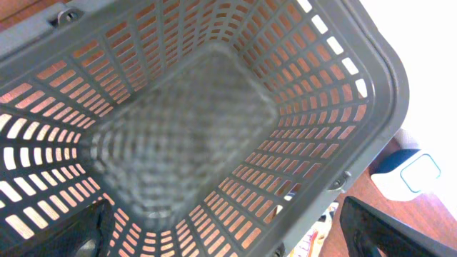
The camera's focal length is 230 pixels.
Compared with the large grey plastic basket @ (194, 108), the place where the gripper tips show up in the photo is lower.
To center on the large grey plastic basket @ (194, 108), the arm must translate left.
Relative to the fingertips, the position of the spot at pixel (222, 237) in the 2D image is lower.
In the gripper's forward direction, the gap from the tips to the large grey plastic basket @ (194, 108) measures 360 millimetres.
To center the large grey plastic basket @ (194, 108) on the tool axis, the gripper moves 69 millimetres to the left and 93 millimetres down.
